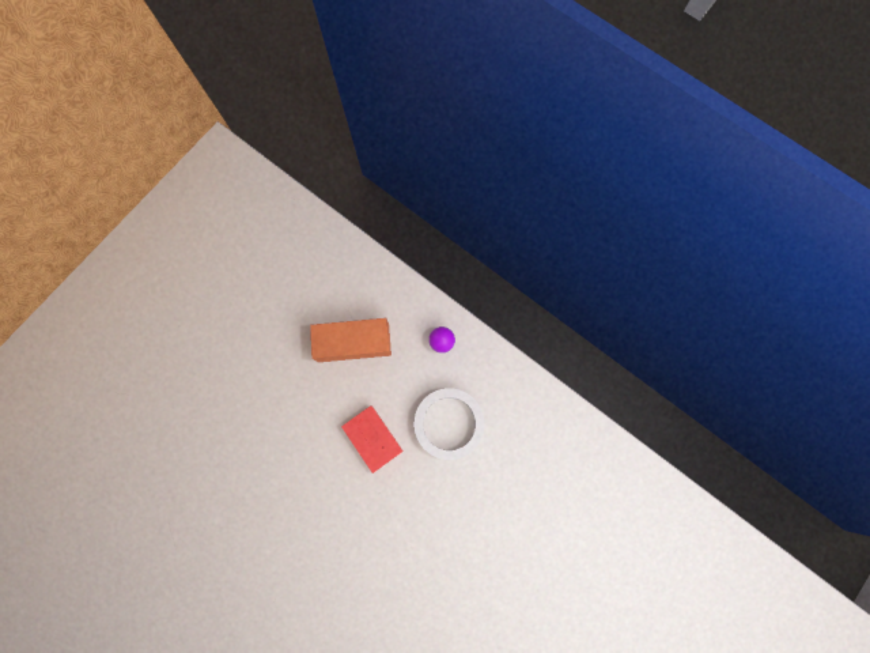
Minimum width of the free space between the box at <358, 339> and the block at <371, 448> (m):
0.073
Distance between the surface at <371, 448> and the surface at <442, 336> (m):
0.189
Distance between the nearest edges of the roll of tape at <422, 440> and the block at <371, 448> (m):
0.027
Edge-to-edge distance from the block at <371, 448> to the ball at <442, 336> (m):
0.122
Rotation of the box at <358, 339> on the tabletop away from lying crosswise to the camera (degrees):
5
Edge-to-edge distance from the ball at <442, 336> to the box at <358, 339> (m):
0.058
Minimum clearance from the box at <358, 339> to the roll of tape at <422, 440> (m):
0.083
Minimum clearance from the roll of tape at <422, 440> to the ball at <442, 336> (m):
0.053
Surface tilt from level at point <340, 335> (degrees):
0
